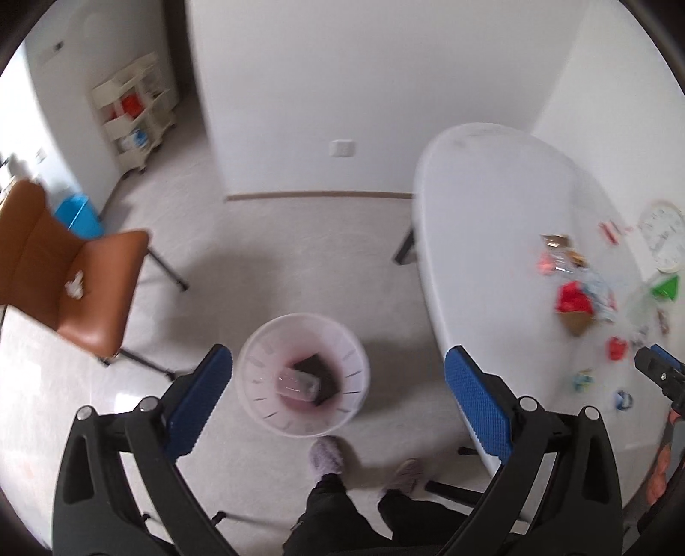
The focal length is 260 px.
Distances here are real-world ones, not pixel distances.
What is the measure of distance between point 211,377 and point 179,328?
1.143m

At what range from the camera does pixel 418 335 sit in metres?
1.091

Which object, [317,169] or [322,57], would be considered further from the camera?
[317,169]

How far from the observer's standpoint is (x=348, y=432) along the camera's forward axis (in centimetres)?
87.9

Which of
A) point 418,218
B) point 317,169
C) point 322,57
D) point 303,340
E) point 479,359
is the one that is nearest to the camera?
point 479,359

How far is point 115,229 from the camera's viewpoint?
4.026 feet

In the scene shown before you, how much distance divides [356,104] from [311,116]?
20.5 cm

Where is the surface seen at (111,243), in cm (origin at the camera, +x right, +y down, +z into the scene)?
(-79.7, -12.6, 66.9)

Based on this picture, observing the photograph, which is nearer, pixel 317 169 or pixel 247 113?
pixel 247 113

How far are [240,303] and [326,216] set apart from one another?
63.4cm

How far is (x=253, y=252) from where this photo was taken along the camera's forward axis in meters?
1.226

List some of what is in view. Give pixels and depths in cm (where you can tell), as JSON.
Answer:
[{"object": "brown chair", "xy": [98, 291]}, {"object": "clear bottle", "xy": [297, 382]}, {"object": "black foam mesh", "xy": [318, 368]}, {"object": "white bin", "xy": [257, 410], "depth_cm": 45.1}]

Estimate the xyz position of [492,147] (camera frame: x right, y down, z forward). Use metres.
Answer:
(0.427, -0.364, 0.572)

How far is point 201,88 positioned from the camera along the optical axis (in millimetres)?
766

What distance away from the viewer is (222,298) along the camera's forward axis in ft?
3.607

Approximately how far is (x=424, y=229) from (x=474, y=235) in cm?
9.6

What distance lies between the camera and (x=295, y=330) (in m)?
0.587

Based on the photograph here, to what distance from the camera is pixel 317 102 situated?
3.044 feet
